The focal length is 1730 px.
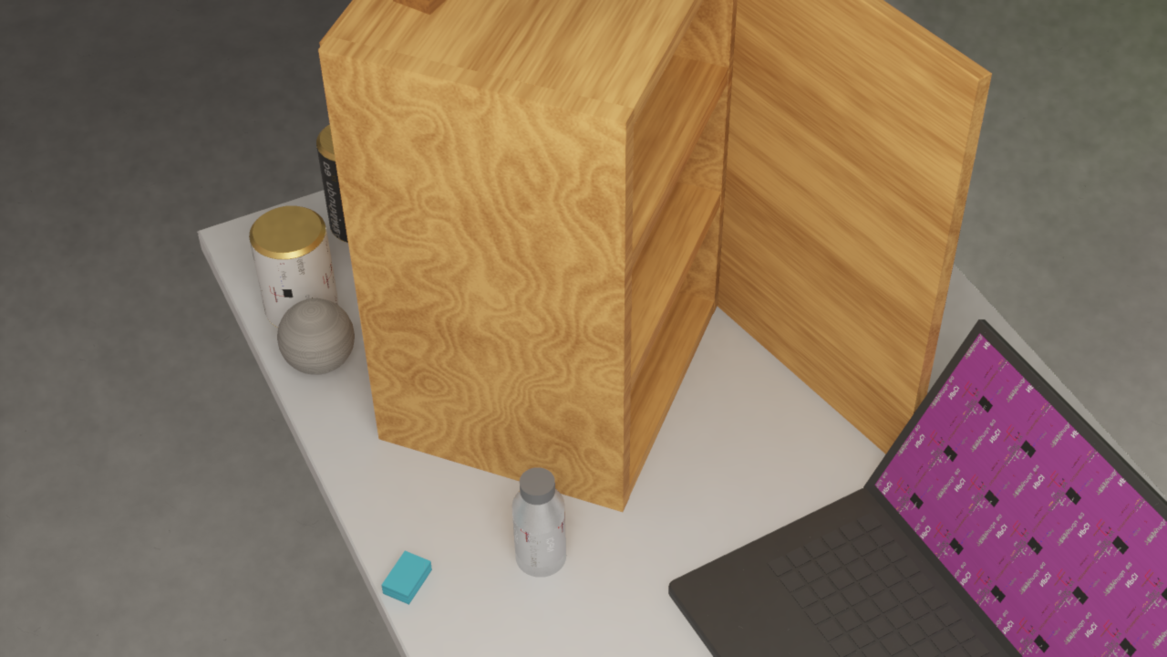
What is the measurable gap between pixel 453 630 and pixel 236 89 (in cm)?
172.5

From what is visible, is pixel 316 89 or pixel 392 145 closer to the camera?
pixel 392 145

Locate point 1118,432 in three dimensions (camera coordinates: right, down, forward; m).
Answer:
(0.757, 0.148, 2.453)

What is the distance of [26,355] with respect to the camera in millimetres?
2580

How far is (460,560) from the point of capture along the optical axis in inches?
60.50

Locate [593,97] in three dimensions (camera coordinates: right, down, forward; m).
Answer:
(0.007, -0.168, 1.257)

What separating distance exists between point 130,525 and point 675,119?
1220 mm

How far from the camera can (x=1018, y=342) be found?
1707 mm

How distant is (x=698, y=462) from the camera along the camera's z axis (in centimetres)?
160.9

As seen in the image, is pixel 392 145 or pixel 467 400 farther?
pixel 467 400

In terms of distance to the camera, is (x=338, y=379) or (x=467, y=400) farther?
(x=338, y=379)

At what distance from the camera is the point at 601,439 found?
1.506 metres

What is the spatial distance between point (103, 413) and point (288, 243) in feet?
3.148

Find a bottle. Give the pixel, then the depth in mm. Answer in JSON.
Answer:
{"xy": [539, 524], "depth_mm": 1468}

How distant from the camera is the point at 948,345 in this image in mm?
1706

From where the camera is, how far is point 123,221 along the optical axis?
2.776 meters

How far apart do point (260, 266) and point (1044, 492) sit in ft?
2.488

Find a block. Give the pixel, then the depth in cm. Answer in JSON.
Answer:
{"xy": [407, 577], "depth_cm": 150.9}

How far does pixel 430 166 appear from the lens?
1.342 m
